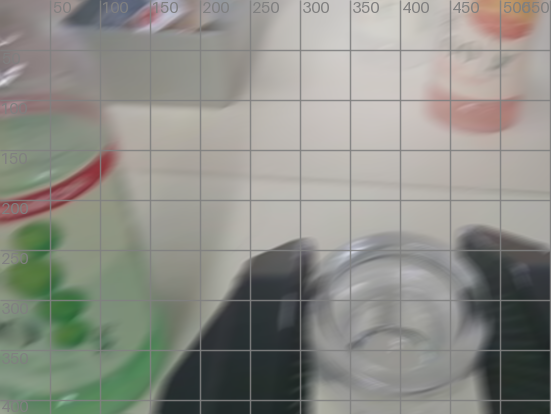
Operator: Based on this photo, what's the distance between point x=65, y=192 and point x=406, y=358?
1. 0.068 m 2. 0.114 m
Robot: 2
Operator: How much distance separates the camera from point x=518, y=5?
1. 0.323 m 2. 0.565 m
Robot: 1
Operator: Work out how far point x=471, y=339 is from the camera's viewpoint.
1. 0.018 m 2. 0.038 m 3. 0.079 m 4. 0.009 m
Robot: 3
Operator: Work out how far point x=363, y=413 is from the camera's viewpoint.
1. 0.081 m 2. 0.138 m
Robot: 1
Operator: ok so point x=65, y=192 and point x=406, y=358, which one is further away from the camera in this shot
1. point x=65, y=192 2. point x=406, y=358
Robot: 1
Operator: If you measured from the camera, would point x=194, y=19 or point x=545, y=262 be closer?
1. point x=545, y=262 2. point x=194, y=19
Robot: 1
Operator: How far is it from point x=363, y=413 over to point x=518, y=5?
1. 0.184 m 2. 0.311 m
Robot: 2
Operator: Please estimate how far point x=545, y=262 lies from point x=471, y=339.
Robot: 0.015 m.
